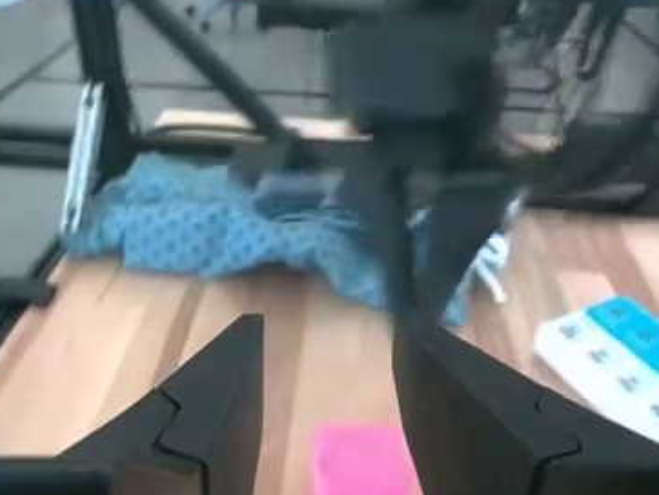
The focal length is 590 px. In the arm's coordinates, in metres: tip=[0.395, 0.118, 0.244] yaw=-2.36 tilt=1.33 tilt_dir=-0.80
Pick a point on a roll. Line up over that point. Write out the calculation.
Roll: pixel (357, 463)
Where the gripper would land: below the image
Error right in the image ≈ 0.051 m
Error up in the image ≈ 0.142 m
Image right, in the arm's axes = (cos(yaw), sin(yaw)) = (cos(-2.36), sin(-2.36)) = (-0.710, -0.704)
Image up, in the arm's axes = (-sin(yaw), cos(yaw)) = (0.704, -0.710)
Move = error right × image right + error up × image up = 0.051 × (-0.710, -0.704) + 0.142 × (0.704, -0.710) = (0.064, -0.137) m
Target = tip + move = (0.395, 0.118) + (0.064, -0.137) = (0.459, -0.019) m
Distance to move = √(0.064² + (-0.137)²) = 0.151 m
Already lined up (within 0.02 m)? 0.151 ≥ 0.02, so no
